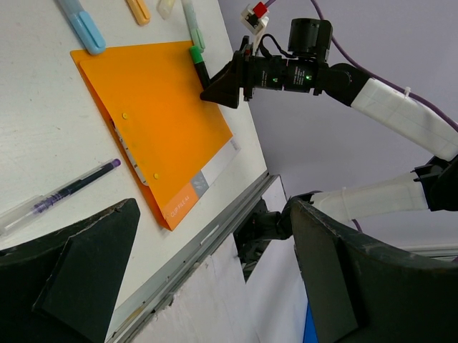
To get farther from the pen seen at (x=24, y=214), which way should the gripper slide sideways in the camera's view, left or right?
Answer:
Right
Suppose the gripper grabbed at its current spot and missed the blue-capped highlighter seen at (x=80, y=19); from the camera's view, was the blue-capped highlighter seen at (x=80, y=19) to the left or right of the miss?
Answer:
Left
